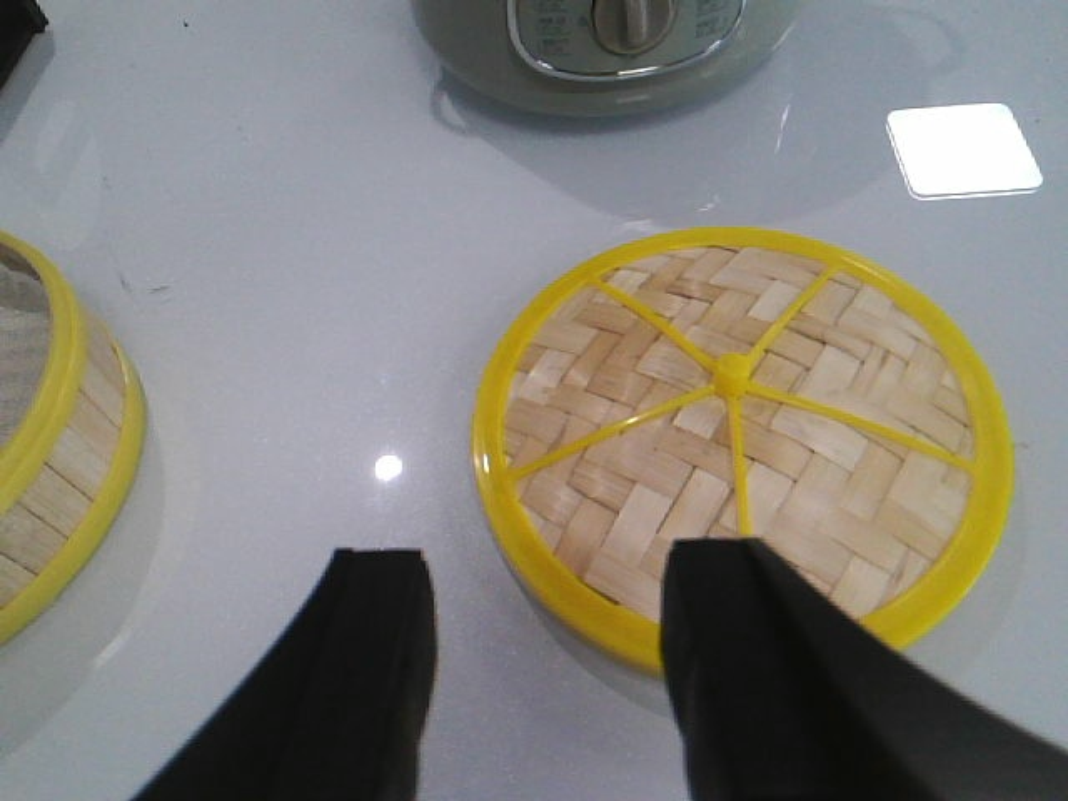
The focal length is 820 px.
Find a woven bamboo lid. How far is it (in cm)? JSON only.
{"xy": [713, 382], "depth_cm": 33.6}
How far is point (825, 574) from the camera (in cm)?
29.9
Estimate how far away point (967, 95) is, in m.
0.480
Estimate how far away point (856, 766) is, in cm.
7.1
